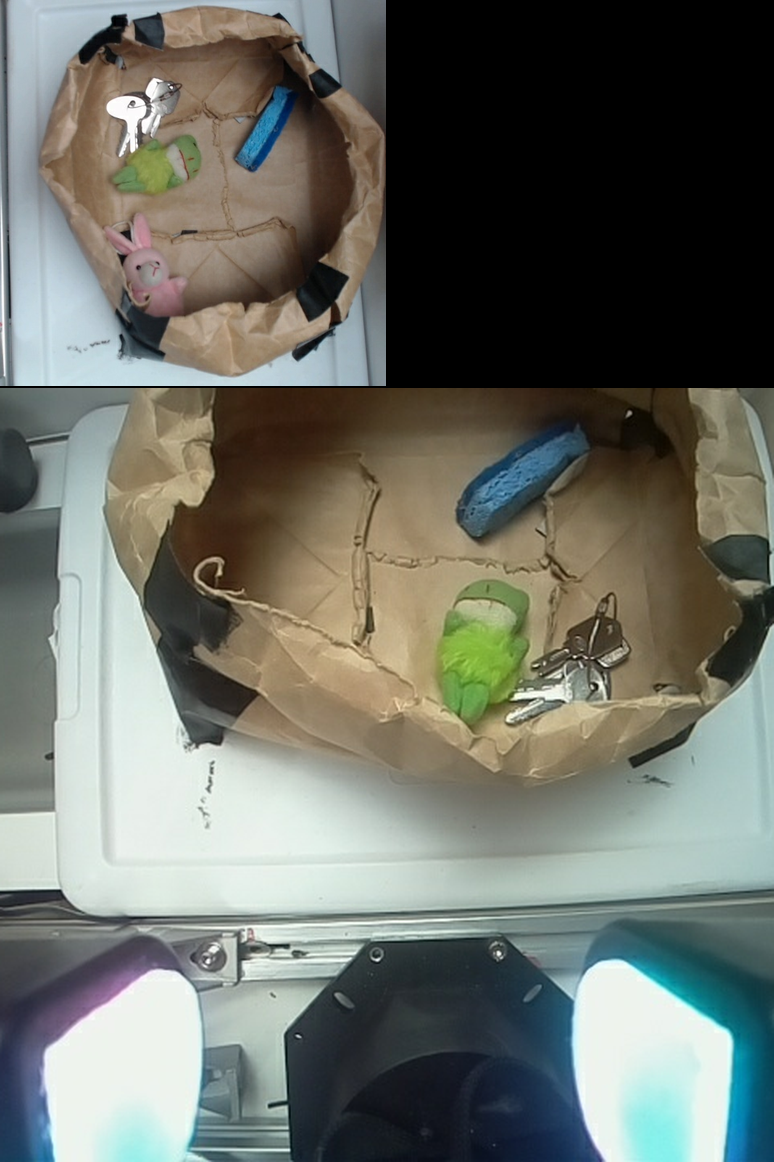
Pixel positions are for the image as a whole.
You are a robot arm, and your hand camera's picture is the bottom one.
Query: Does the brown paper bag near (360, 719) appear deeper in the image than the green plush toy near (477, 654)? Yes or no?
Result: no
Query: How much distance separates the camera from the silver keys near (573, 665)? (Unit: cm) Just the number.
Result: 28.6
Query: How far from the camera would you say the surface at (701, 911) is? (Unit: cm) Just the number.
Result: 28.2
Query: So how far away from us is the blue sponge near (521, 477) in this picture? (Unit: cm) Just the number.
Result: 26.9
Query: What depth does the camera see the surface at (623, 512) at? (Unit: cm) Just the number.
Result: 29.1
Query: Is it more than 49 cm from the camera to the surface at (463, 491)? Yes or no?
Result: no
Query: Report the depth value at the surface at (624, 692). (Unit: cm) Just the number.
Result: 28.6
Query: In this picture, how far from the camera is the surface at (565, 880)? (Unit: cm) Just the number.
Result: 27.9
